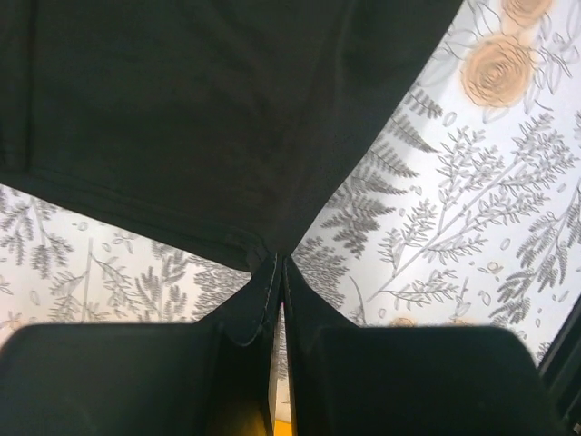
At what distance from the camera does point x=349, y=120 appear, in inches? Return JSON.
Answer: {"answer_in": 8.2}
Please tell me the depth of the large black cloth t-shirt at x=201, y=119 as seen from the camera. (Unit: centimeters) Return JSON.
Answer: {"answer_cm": 22.0}
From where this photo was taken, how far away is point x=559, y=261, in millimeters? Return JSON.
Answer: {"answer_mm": 230}
